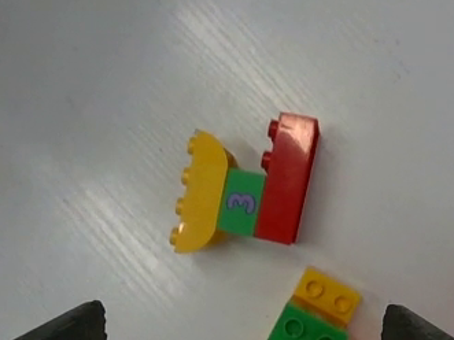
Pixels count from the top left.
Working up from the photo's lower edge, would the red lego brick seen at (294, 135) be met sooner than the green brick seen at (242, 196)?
No.
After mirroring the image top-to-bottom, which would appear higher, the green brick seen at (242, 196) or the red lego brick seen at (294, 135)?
The green brick.
